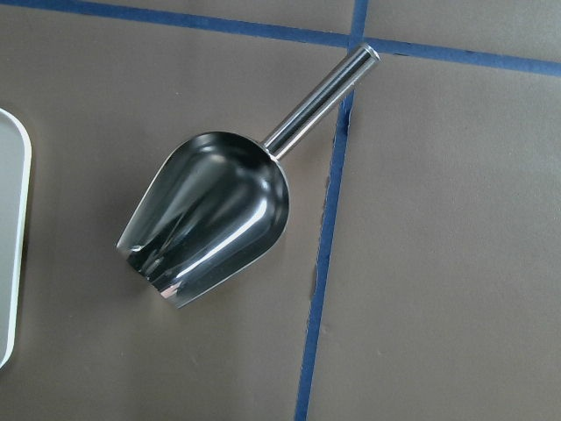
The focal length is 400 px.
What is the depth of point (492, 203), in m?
0.323
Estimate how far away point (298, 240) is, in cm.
32.8
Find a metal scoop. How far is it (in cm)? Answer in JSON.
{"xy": [211, 212], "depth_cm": 29.8}
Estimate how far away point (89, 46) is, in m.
0.319
